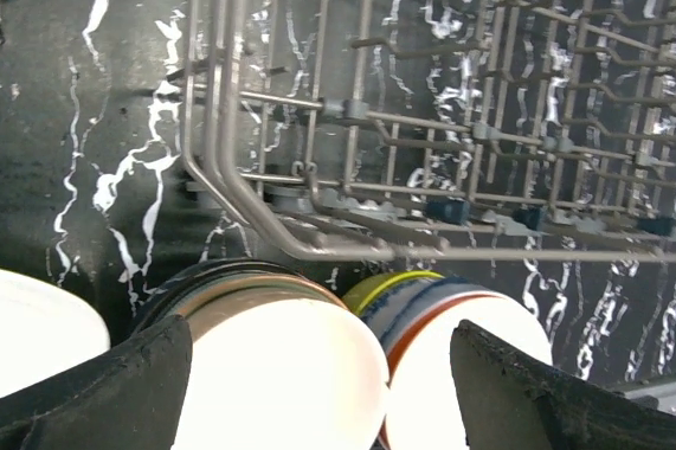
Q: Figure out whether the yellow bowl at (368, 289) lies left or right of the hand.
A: right
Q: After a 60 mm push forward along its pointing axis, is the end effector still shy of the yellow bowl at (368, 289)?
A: Yes
